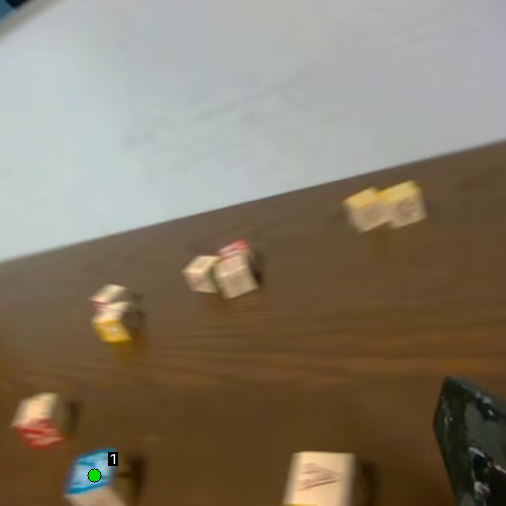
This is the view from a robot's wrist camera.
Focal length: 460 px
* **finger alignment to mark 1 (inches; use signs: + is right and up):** -2.8, -7.4
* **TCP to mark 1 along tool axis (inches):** 5.5
